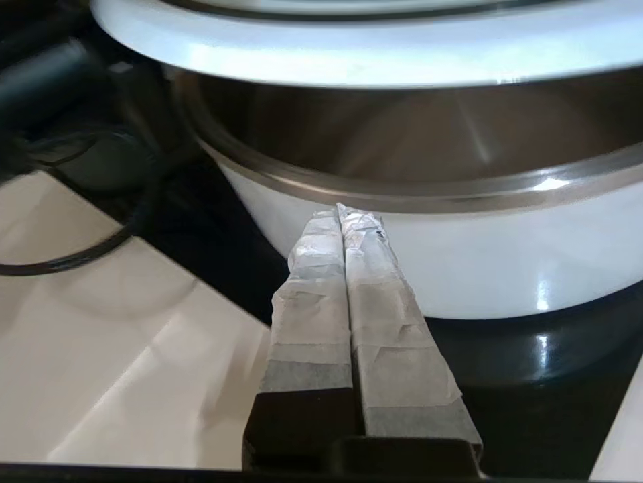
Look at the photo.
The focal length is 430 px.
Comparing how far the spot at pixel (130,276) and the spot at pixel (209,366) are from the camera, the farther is the spot at pixel (130,276).
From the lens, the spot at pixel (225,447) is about 21.7 cm away.
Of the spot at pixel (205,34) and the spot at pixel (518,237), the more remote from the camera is the spot at pixel (518,237).
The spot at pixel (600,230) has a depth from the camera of 17.6 cm.
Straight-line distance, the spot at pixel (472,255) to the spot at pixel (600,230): 5.0 cm.
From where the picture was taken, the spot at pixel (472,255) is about 18.4 cm away.
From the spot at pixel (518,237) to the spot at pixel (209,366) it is 17.8 cm.
